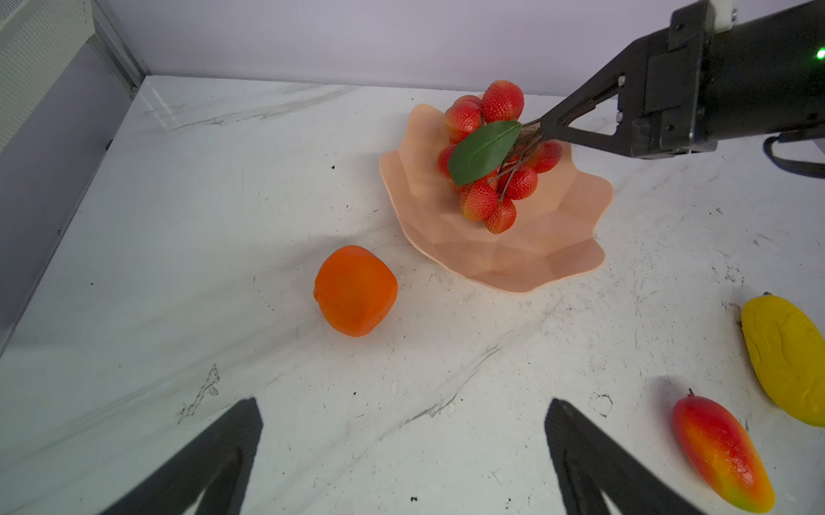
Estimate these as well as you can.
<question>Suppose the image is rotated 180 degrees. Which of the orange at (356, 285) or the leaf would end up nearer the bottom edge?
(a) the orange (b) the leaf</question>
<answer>(b) the leaf</answer>
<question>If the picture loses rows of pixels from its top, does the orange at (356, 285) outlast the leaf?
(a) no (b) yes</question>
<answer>(b) yes</answer>
